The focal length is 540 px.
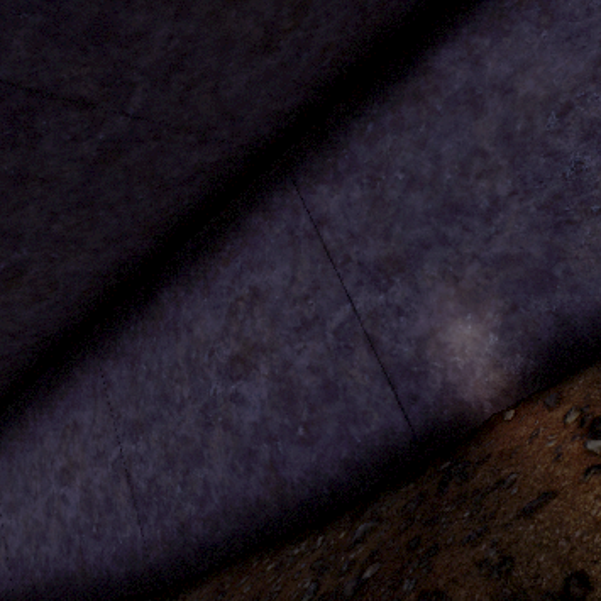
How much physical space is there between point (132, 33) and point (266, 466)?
409 cm

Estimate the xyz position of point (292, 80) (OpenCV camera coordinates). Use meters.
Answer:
(-0.08, -1.81, 4.27)

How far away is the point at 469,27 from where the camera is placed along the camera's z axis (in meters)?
4.10

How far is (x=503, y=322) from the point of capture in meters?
4.08

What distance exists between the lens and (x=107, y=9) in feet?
9.69

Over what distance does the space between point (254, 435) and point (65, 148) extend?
3.30 metres

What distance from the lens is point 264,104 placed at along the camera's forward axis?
14.5 feet

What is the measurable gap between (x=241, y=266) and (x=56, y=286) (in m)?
2.15

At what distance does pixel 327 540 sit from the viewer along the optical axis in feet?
14.3

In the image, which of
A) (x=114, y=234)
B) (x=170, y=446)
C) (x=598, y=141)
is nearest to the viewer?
(x=598, y=141)

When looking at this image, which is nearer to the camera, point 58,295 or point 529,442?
point 529,442

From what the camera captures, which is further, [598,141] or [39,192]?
[39,192]

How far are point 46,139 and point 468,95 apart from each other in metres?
3.20

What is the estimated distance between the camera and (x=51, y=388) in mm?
8174

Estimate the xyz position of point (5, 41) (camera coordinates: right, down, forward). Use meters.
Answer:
(-1.73, -1.51, 2.86)

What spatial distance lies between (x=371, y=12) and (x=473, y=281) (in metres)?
2.16

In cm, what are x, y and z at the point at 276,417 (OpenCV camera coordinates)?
(-26, 110, 541)

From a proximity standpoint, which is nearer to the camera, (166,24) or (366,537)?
(166,24)

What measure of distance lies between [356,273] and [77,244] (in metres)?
2.79

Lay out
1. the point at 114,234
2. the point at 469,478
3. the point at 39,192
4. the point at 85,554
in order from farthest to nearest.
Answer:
the point at 85,554 > the point at 114,234 > the point at 39,192 > the point at 469,478

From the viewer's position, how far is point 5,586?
913 cm

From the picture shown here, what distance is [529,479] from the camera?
288cm

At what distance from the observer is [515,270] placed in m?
4.01
